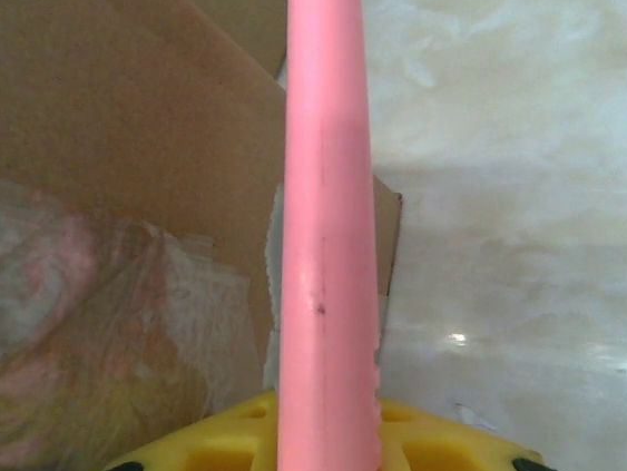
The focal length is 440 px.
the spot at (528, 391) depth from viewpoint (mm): 159
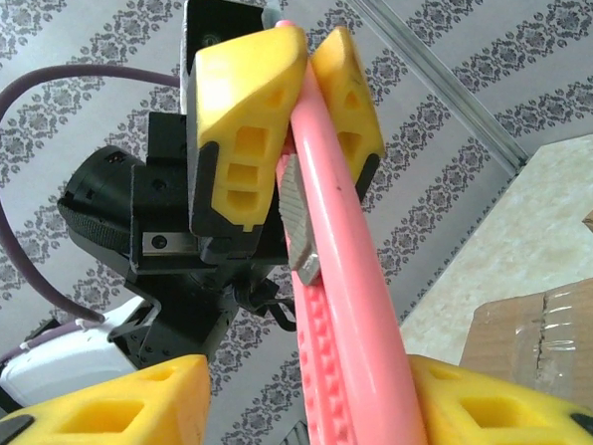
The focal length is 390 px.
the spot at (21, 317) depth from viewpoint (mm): 699
